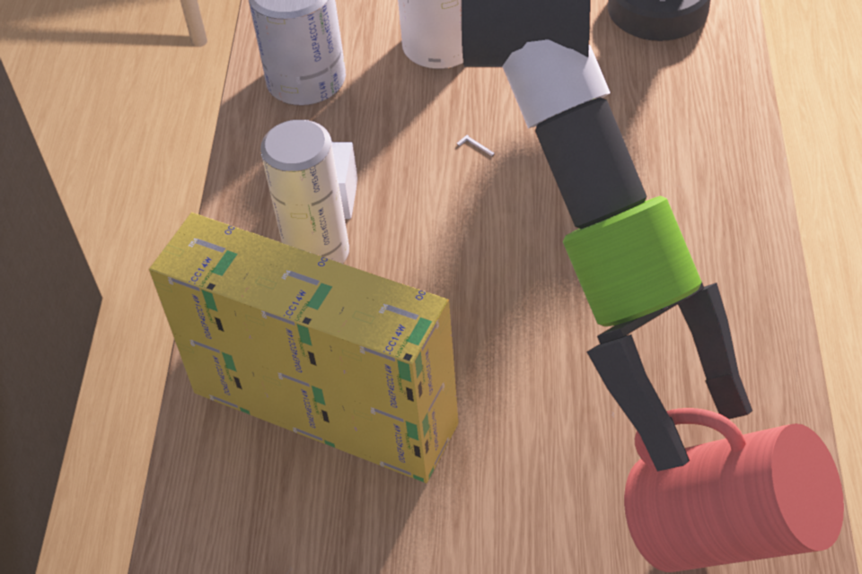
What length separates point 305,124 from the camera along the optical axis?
981 millimetres

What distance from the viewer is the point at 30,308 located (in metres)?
1.621

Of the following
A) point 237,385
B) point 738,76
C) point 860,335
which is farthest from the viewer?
point 860,335

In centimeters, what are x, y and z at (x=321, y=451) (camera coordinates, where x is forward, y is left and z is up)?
(96.0, 8.1, -12.2)

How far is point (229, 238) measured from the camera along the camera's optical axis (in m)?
0.888

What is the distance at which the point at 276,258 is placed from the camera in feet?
2.869

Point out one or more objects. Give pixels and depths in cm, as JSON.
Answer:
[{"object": "mug", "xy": [734, 497], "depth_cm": 79.2}, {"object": "box", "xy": [312, 343], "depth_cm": 85.5}]

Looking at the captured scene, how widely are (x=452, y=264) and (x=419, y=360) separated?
24.3 centimetres

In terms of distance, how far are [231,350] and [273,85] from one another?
1.132 feet

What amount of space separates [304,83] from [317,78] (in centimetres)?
1.2

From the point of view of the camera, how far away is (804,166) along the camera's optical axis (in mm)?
1981

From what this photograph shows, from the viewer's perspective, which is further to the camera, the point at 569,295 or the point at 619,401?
the point at 569,295

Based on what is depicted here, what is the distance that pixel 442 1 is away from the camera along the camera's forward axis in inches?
44.66

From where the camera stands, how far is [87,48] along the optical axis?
224.1 cm

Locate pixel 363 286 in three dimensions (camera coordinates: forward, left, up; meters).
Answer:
(0.856, 0.045, 0.000)

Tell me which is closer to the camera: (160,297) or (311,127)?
(160,297)

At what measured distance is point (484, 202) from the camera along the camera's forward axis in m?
1.101

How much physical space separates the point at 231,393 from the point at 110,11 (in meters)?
1.506
